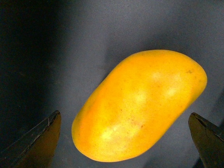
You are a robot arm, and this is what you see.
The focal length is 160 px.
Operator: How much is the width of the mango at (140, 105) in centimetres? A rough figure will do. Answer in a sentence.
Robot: To grasp the mango at (140, 105), the gripper must open about 6 cm.
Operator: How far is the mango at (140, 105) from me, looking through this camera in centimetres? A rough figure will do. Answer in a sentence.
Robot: The estimated depth of the mango at (140, 105) from the camera is 10 cm.
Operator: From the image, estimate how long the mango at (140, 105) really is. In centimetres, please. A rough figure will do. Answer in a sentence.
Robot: A ruler laid along the mango at (140, 105) would read about 10 cm.
